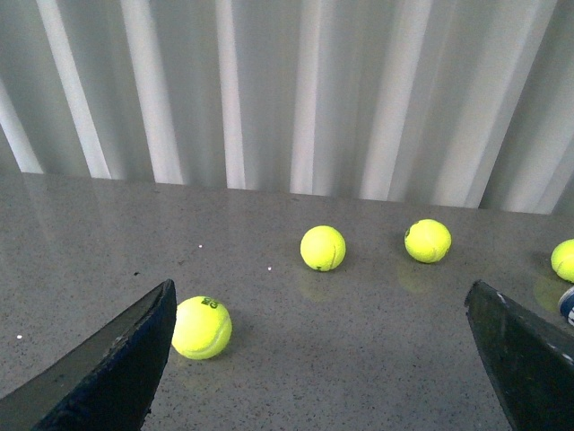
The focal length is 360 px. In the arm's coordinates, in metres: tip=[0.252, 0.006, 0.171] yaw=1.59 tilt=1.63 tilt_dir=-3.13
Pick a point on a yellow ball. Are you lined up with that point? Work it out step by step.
Yellow ball: pixel (202, 331)
Where the gripper would land if it went straight down: below the picture
Error right in the picture ≈ -0.087 m
Error up in the picture ≈ 0.193 m
Picture right, in the arm's axes = (cos(yaw), sin(yaw)) = (cos(1.59), sin(1.59)) = (-0.019, 1.000)
Picture up, in the arm's axes = (-sin(yaw), cos(yaw)) = (-1.000, -0.019)
Move = error right * picture right + error up * picture up = -0.087 * (-0.019, 1.000) + 0.193 * (-1.000, -0.019) = (-0.191, -0.091) m
Target = tip + move = (0.252, 0.006) + (-0.191, -0.091) = (0.061, -0.085) m
Length of the move = sqrt((-0.191)^2 + (-0.091)^2) = 0.212 m
Lined up (within 0.02 m)? 0.212 >= 0.02, so no
